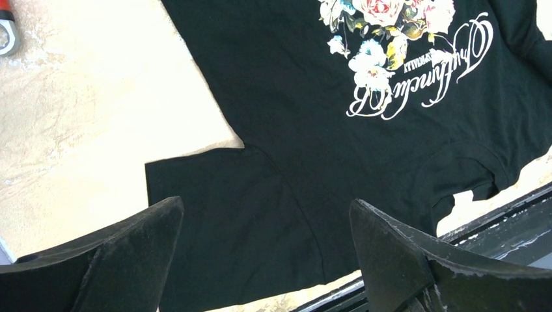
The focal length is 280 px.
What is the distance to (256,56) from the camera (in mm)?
295

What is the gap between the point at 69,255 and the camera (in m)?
0.072

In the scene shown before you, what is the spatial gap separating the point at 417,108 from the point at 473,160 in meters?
0.134

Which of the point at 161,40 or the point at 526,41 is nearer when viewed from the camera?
the point at 161,40

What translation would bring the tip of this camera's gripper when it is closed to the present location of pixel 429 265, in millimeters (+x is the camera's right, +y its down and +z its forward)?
(46, 3, -77)

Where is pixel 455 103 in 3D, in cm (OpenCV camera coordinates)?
(24.2, -7.5, 38.3)

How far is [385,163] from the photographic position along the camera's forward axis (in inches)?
14.48

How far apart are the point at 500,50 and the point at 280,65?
31.9 centimetres

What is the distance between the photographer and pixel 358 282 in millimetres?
408

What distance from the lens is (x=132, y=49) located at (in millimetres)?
265

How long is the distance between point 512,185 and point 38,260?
23.26 inches

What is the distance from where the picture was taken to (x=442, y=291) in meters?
0.065

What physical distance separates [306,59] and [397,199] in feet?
0.727

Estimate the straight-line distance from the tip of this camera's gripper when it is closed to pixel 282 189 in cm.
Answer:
18.7

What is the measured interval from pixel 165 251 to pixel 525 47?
1.674ft

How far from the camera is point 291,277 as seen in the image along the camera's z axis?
0.366 m

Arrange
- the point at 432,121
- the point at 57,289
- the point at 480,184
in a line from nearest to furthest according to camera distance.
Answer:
the point at 57,289
the point at 432,121
the point at 480,184

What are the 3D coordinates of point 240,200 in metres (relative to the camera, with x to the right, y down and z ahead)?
(-0.045, 0.050, 0.323)

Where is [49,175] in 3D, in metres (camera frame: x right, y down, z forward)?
(-0.221, 0.018, 0.267)

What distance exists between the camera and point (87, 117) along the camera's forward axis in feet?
0.873

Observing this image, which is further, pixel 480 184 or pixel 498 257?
pixel 498 257

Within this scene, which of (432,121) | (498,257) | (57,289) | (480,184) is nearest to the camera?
(57,289)

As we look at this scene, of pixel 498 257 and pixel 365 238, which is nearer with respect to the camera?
pixel 365 238

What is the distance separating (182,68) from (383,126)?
0.248 m

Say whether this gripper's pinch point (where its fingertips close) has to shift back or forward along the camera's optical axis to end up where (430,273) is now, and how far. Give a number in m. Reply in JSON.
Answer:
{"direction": "back", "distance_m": 0.078}

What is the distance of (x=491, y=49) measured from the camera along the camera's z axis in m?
0.382

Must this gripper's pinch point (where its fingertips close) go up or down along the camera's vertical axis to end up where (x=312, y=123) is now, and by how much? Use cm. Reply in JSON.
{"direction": "up", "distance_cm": 6.4}
